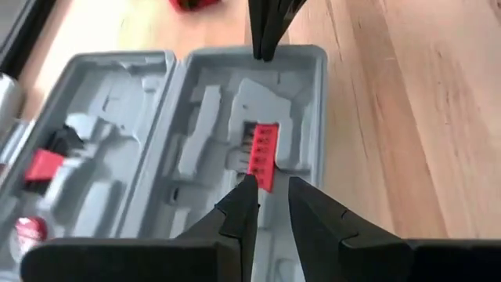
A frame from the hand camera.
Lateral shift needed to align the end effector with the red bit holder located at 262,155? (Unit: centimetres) left 0.3 cm
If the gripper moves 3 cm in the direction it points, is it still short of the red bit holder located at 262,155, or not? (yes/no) yes
